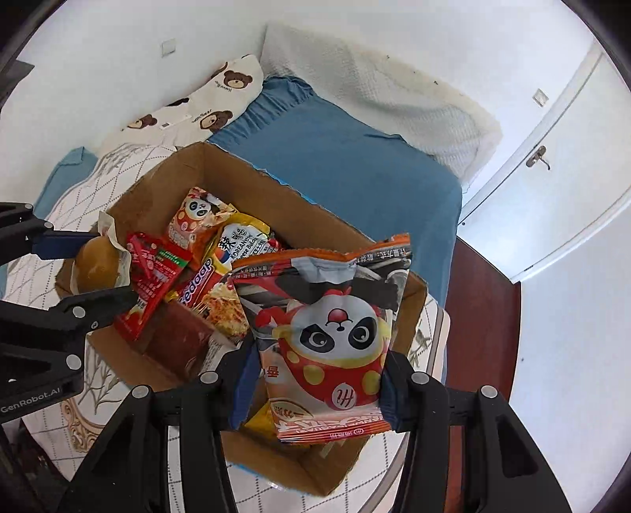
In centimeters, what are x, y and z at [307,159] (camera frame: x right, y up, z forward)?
(-2.6, 46.3, 96.9)

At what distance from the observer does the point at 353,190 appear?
3.064 feet

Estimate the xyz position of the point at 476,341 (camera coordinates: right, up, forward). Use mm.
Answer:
(1086, -485, 1319)

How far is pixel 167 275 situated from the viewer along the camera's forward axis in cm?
24.7

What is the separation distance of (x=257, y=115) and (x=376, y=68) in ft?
2.34

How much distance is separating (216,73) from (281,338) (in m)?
1.51

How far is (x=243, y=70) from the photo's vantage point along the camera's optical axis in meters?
0.97

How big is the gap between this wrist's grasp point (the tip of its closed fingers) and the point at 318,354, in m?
0.04

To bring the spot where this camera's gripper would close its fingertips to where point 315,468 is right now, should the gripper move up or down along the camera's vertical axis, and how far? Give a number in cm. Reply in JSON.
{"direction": "down", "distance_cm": 17.8}

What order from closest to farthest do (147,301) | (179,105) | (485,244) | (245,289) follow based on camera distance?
(245,289)
(147,301)
(179,105)
(485,244)

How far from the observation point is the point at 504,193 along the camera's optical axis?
119.6cm

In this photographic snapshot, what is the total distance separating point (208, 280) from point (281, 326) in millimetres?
204

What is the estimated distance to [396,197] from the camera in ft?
3.19

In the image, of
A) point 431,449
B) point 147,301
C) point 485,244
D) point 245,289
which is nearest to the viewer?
point 431,449

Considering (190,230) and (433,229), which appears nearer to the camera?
(190,230)

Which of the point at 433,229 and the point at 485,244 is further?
the point at 485,244

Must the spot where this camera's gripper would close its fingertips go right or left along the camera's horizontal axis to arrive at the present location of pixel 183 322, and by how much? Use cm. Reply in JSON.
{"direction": "left", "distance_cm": 14.3}

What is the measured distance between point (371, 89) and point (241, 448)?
5.040ft

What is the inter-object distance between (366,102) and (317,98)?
0.30m

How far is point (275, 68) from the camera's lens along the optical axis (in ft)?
3.92

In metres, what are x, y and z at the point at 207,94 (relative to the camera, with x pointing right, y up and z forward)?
(-0.535, 0.876, 0.915)

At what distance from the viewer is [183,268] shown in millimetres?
258

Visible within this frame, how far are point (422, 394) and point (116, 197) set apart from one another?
19.11 inches

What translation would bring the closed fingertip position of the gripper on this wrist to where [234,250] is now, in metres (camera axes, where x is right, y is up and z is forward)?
(-0.096, 0.058, 0.153)

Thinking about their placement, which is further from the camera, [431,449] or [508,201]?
[508,201]

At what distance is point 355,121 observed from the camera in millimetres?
1187

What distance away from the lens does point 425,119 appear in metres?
1.07
